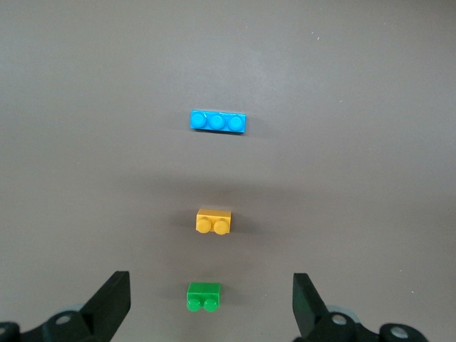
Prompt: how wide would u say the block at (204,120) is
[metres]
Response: Roughly 0.031 metres.

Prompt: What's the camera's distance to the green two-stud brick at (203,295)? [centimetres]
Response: Roughly 54.0 centimetres.

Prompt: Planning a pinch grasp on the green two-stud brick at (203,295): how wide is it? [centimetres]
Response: Roughly 4.5 centimetres.

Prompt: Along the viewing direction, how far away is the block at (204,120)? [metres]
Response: Roughly 0.463 metres.

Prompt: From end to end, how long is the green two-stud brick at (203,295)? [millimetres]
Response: Roughly 64 millimetres.

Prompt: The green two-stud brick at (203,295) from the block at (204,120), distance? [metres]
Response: Roughly 0.336 metres.

